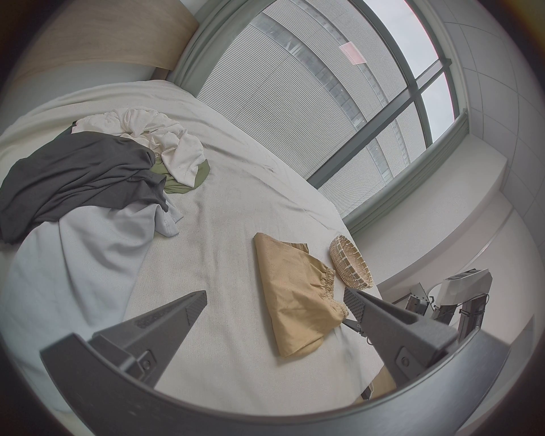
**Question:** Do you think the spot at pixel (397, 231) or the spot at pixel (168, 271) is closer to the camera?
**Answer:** The spot at pixel (168, 271).

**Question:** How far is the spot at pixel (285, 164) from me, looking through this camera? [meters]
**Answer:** 1.221 m.

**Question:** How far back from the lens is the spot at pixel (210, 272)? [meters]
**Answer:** 0.227 m.

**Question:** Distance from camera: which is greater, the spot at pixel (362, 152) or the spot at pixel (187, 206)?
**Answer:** The spot at pixel (362, 152).

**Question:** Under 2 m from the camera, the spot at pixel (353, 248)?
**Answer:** Yes.

